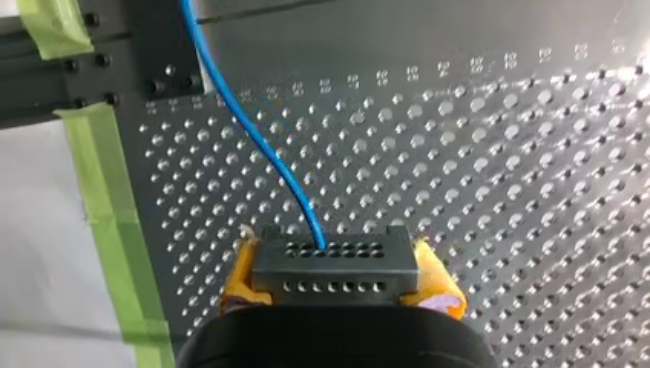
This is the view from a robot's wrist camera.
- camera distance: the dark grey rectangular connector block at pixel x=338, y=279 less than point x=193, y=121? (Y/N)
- Y
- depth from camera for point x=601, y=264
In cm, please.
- around 30.8 cm
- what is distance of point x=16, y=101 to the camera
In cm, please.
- around 39.2 cm
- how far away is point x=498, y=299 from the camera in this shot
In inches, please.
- around 13.1 in
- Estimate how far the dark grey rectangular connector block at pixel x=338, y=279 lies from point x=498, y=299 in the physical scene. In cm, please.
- around 26.1 cm
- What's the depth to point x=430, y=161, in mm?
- around 317 mm
